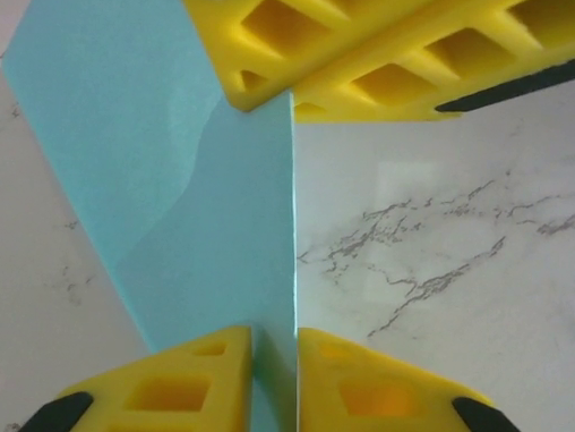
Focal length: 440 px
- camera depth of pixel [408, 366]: 74 millimeters
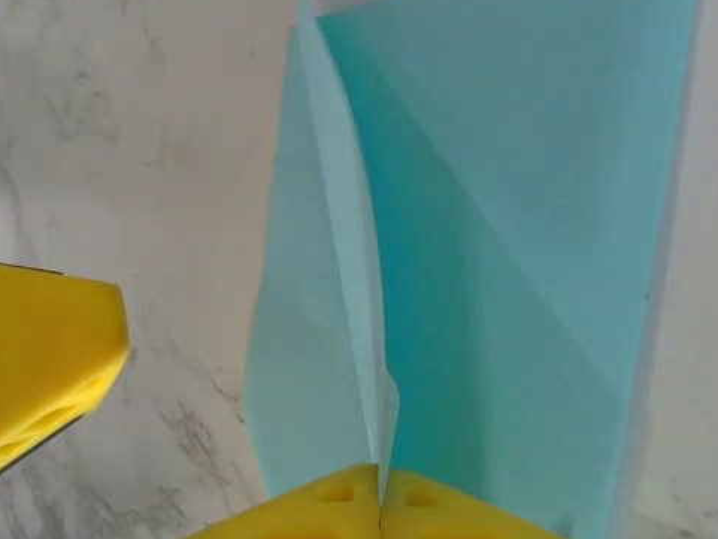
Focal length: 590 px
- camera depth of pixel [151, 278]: 195 millimeters
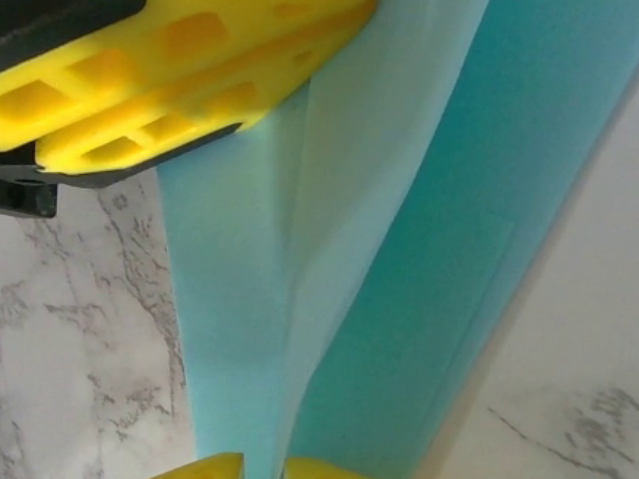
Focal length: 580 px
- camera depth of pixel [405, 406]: 87 millimeters
